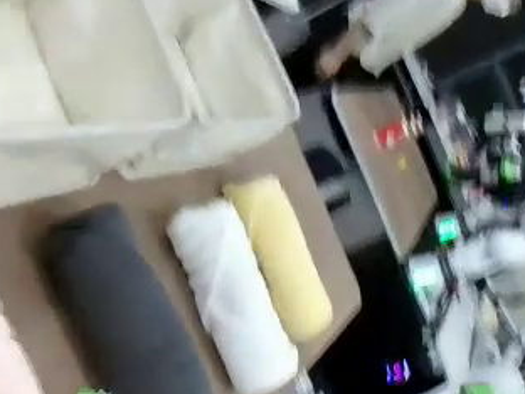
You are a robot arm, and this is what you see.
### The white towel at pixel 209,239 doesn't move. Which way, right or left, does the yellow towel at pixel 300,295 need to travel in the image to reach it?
left

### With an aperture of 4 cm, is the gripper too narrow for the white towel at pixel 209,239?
yes

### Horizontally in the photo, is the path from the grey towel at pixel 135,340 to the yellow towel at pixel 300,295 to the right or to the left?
right

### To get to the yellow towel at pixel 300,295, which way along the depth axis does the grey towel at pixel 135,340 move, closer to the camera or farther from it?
farther

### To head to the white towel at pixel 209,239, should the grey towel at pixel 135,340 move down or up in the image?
up

